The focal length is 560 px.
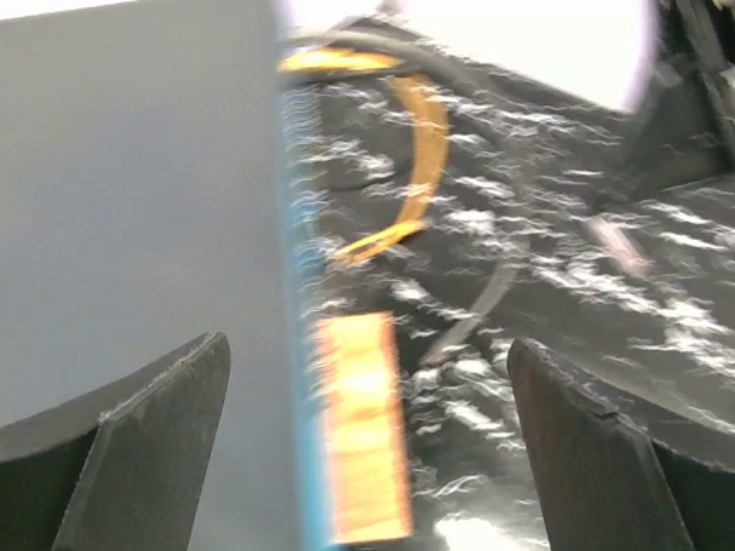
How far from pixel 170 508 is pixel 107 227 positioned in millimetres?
218

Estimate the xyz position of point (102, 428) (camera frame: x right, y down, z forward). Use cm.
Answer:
(-4.0, 2.3, 8.4)

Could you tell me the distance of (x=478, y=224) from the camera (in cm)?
66.4

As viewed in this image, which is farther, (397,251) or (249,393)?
(397,251)

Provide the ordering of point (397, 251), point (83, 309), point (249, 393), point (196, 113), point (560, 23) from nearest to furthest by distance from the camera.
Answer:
1. point (249, 393)
2. point (83, 309)
3. point (196, 113)
4. point (397, 251)
5. point (560, 23)

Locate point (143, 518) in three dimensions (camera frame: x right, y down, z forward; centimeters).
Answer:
(-3.9, 4.3, 9.7)

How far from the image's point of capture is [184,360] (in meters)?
0.120

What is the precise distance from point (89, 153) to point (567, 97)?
647 millimetres

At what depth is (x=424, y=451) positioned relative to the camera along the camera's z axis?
53.3 cm

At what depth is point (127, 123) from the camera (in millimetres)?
326

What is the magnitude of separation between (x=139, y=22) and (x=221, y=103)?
10.1 cm

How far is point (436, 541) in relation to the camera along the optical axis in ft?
1.617

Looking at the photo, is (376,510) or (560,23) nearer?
(376,510)

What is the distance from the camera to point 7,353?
0.856 ft

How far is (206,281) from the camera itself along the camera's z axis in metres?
0.272

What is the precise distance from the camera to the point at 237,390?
0.244m

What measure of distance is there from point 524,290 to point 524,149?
0.210m

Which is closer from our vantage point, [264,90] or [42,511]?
[42,511]

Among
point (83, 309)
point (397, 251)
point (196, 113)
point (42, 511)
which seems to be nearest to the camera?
point (42, 511)

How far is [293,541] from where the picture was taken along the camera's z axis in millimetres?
214

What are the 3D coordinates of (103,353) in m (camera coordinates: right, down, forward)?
(-0.122, 0.036, 0.257)

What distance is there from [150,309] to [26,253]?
0.080 m

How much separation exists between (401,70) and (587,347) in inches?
14.20
